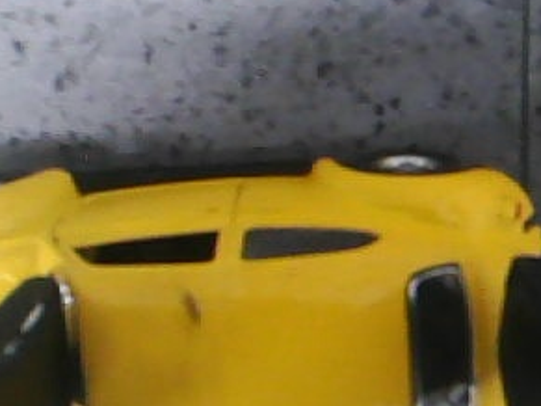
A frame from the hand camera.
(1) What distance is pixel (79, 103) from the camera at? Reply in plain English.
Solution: About 6.0 in from the camera.
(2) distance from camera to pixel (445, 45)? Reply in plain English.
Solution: It's 5.8 in away.
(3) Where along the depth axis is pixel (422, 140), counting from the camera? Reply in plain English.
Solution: Roughly 5.9 in from the viewpoint.
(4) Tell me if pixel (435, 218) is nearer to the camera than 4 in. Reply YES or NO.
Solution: NO
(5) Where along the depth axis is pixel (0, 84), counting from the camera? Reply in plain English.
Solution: 6.0 in, roughly.
